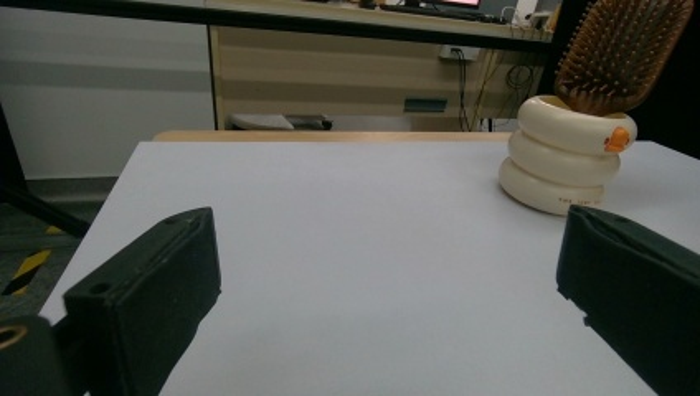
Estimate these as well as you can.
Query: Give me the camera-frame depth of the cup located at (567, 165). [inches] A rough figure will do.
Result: 13 in.
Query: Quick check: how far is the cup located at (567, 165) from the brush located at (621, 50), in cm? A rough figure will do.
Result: 12 cm.
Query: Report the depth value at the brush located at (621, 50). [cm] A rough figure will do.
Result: 33 cm.
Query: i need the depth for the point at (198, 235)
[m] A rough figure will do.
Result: 0.08 m.
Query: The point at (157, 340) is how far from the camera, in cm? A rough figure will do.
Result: 7 cm.
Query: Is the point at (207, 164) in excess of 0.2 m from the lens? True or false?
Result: True.
